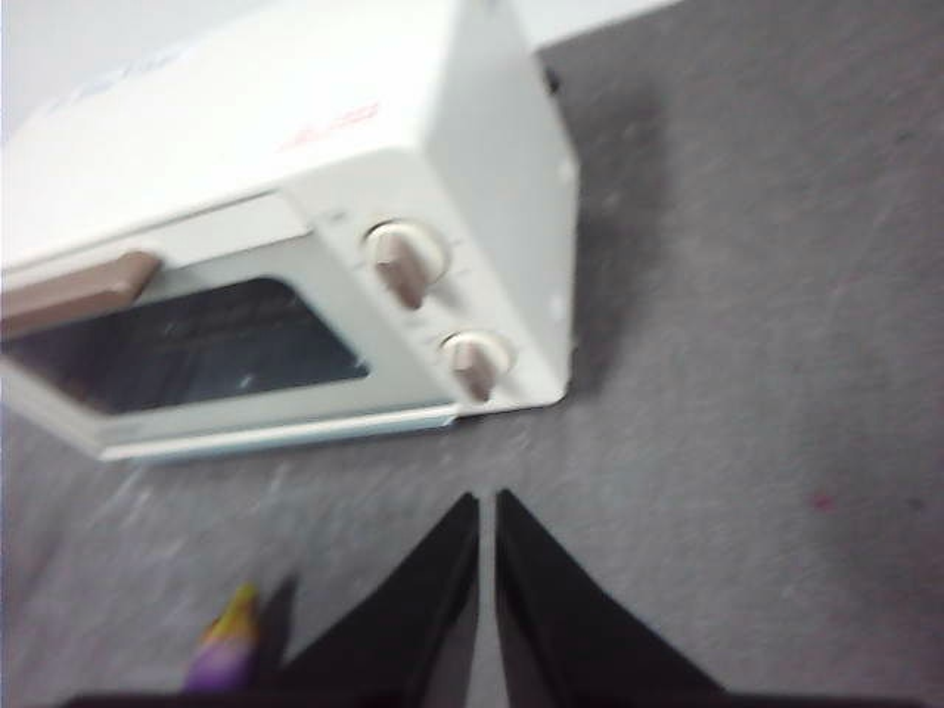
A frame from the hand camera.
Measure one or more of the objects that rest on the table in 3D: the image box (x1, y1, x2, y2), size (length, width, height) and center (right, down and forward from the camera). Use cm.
1. purple and yellow toy: [184, 584, 260, 692], [5.5, 2.3, 3.1], [-12.3, 15.8, 36.4] cm

